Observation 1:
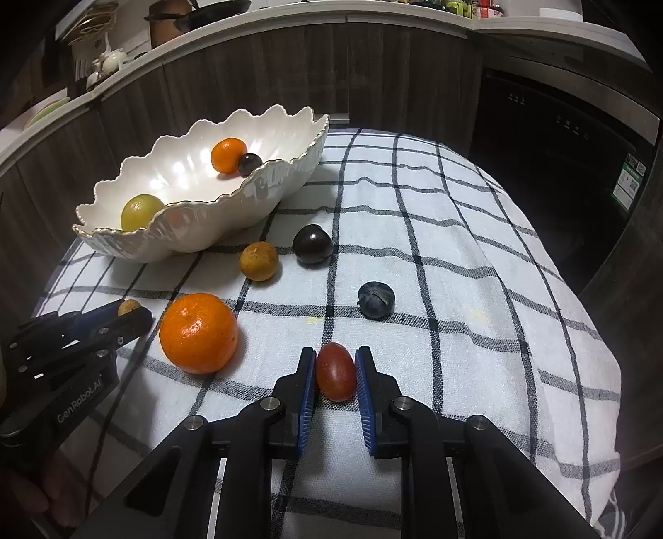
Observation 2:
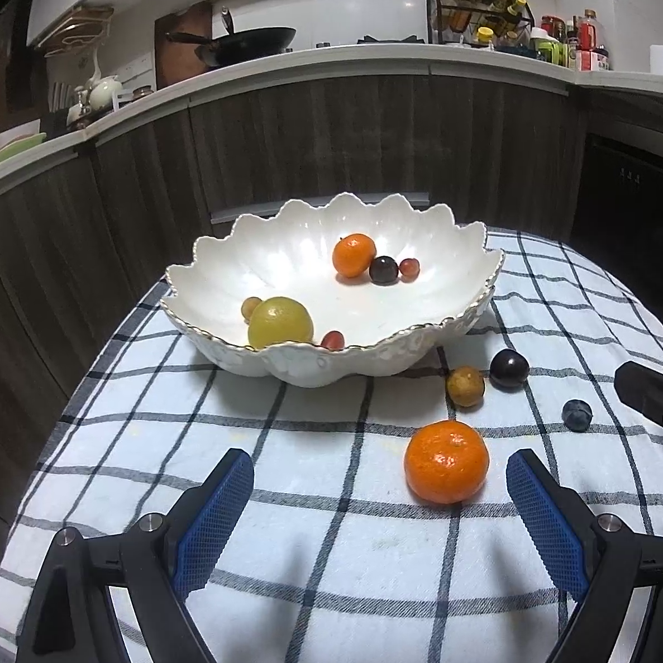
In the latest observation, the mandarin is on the right.
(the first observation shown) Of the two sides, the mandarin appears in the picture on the left.
